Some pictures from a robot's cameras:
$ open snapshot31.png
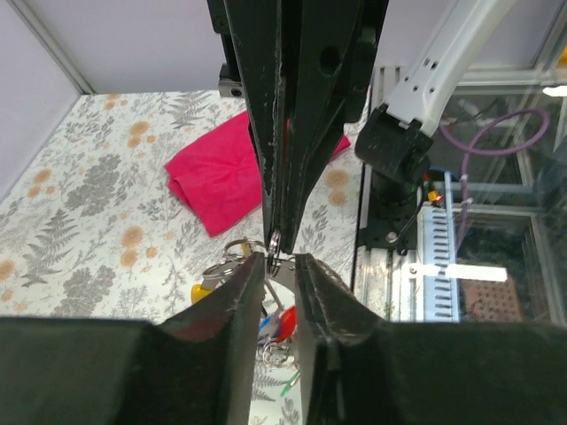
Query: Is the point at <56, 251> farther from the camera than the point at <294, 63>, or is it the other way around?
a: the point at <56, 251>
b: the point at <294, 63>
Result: a
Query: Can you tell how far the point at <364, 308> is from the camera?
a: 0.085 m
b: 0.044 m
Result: a
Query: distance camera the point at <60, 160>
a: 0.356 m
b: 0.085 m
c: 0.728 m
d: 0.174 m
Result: c
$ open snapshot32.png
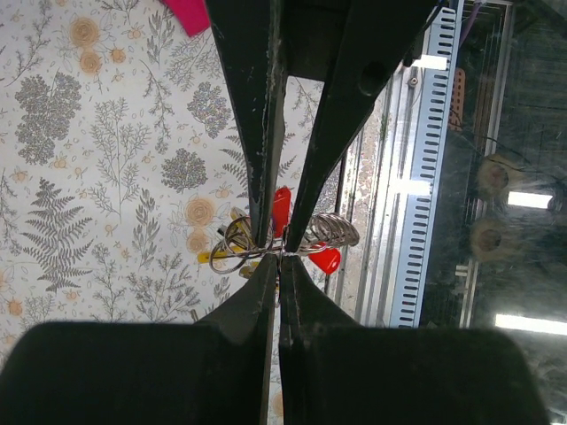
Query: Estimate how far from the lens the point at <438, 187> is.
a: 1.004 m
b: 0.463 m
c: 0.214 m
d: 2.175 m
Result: b
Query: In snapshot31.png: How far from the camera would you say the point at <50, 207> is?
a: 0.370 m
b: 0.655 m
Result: b
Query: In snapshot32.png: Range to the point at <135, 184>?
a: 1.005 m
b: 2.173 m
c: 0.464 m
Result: c
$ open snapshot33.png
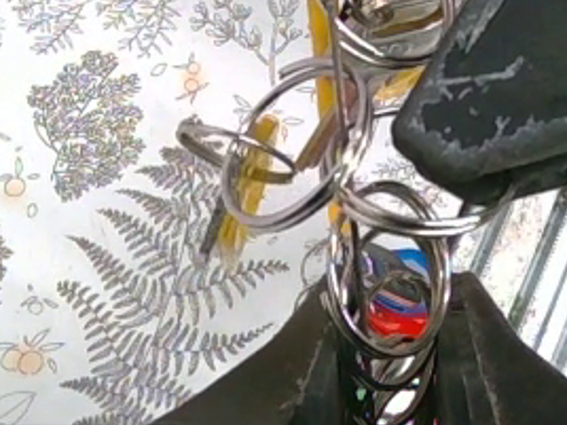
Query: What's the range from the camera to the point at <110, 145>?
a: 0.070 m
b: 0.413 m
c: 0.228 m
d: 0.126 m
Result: b
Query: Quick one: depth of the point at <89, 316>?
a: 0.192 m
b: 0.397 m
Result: b
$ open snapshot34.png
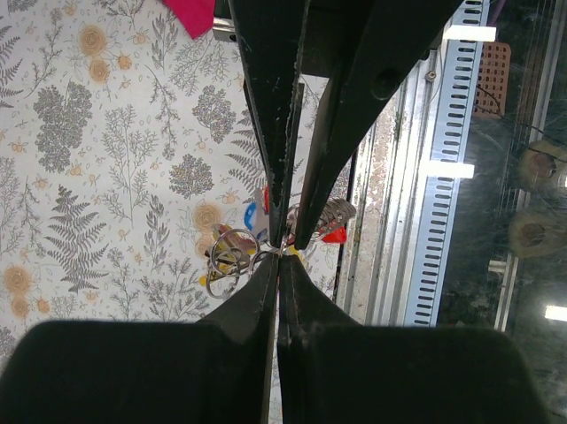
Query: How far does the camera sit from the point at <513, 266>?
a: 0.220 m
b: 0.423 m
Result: b
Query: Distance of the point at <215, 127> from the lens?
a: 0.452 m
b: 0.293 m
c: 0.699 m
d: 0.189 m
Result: a
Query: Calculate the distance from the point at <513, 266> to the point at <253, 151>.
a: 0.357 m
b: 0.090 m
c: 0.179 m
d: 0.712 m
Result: a
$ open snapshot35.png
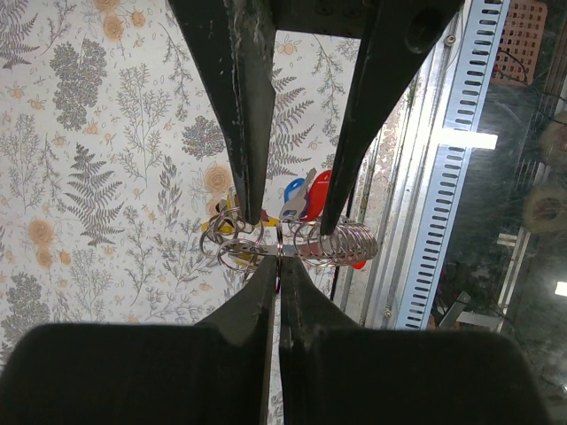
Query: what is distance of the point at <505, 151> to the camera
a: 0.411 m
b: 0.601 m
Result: a
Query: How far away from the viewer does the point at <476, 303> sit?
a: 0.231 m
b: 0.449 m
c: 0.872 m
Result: b
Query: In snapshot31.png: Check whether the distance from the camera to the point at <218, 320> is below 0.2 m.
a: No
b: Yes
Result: b
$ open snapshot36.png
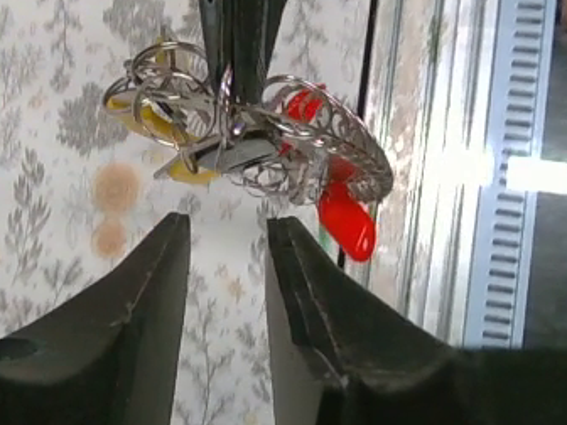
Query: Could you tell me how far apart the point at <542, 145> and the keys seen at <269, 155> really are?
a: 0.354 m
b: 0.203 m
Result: a
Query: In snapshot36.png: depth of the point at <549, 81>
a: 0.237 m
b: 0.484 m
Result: b
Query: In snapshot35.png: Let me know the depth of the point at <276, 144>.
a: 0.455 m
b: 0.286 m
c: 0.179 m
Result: a
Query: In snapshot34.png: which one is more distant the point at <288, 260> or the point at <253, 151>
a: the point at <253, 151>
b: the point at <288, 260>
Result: a
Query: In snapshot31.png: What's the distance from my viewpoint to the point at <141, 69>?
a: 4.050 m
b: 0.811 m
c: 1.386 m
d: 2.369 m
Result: b
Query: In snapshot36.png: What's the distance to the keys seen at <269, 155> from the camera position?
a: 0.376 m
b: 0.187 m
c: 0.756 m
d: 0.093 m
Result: b
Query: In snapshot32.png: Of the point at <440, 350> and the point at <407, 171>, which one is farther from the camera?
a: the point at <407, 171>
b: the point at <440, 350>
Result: a
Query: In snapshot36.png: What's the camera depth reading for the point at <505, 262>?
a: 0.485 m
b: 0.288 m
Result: a
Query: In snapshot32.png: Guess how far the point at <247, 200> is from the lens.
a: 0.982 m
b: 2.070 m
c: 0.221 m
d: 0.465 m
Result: d
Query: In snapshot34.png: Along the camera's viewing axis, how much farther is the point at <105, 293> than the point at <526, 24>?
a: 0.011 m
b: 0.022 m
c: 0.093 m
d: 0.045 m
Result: c
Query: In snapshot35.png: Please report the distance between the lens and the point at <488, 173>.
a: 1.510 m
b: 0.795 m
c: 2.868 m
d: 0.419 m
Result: d
